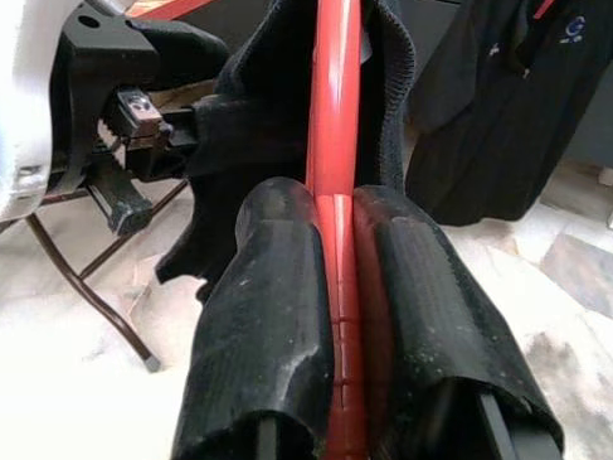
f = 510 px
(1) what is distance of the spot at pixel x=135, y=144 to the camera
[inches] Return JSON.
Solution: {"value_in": 5.4}
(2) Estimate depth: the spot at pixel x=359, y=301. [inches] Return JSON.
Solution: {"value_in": 3.2}
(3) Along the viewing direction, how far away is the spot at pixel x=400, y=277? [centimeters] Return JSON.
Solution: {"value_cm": 6.6}
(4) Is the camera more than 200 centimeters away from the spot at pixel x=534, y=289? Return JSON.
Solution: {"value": false}
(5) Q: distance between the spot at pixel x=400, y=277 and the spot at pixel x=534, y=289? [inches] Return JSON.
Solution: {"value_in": 48.9}
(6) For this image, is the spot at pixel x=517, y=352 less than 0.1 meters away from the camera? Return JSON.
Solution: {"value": true}
